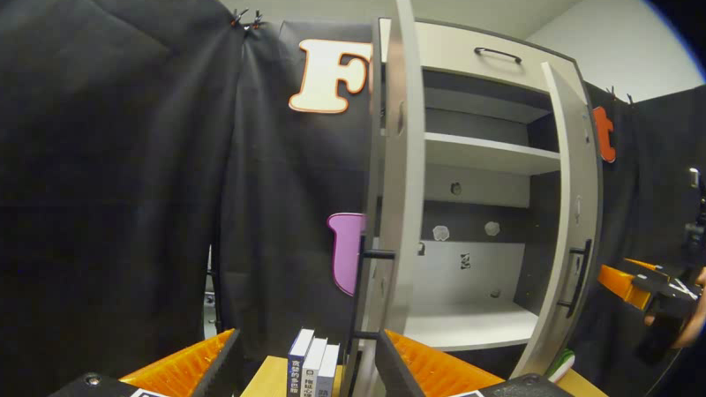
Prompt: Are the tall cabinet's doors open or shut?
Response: They're open.

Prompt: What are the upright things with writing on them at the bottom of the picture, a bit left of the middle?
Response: They look like a few books standing with their spines showing.

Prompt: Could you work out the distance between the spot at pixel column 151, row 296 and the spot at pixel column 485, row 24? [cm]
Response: ~257.4 cm

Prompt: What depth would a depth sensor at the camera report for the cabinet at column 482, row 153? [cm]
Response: ~55.9 cm

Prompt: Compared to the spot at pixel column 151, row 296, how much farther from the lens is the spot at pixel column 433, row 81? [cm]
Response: ~11.1 cm

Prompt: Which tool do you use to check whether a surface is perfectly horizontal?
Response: A spirit level

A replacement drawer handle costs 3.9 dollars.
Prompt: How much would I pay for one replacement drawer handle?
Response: 3.9 dollars

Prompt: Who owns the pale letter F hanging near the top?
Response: I can't tell who owns it from the photo.

